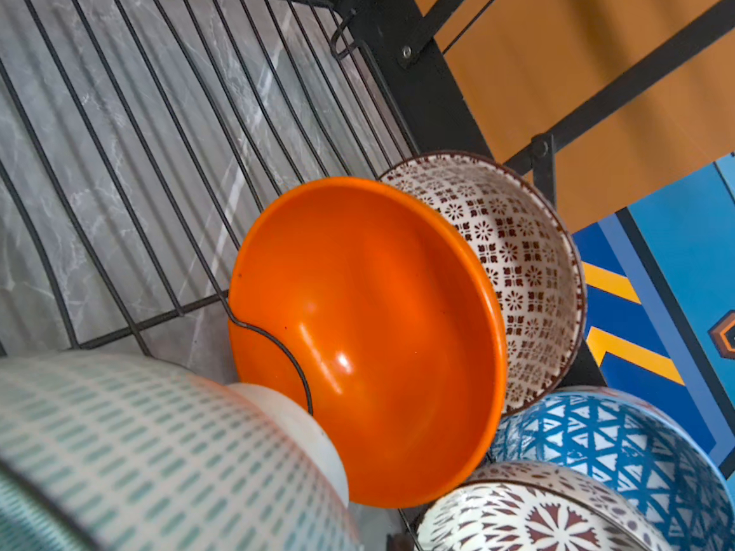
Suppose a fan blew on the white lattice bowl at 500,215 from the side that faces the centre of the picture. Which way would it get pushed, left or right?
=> Right.
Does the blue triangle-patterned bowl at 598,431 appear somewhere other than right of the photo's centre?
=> No.
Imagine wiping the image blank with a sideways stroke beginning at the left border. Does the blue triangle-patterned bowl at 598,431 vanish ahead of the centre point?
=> No.
